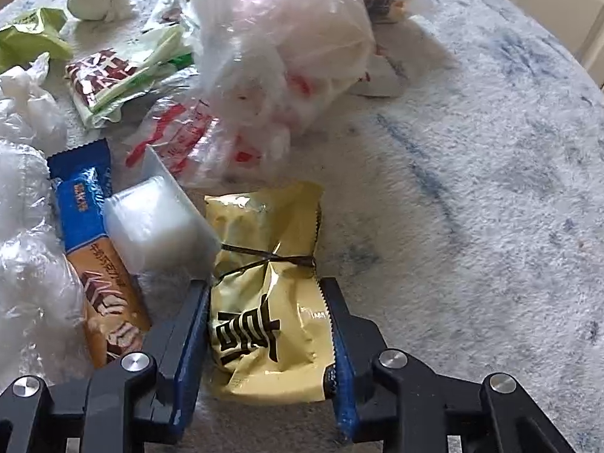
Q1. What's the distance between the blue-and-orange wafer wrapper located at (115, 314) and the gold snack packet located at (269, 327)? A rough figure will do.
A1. Taking depth into account, the blue-and-orange wafer wrapper located at (115, 314) and the gold snack packet located at (269, 327) are 0.05 m apart.

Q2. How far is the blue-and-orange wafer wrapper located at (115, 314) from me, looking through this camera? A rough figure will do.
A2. The distance from the camera to the blue-and-orange wafer wrapper located at (115, 314) is 0.11 m.

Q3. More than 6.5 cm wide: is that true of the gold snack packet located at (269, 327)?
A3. No.

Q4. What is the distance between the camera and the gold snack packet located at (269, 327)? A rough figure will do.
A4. The gold snack packet located at (269, 327) appears at a camera distance of 0.09 m.

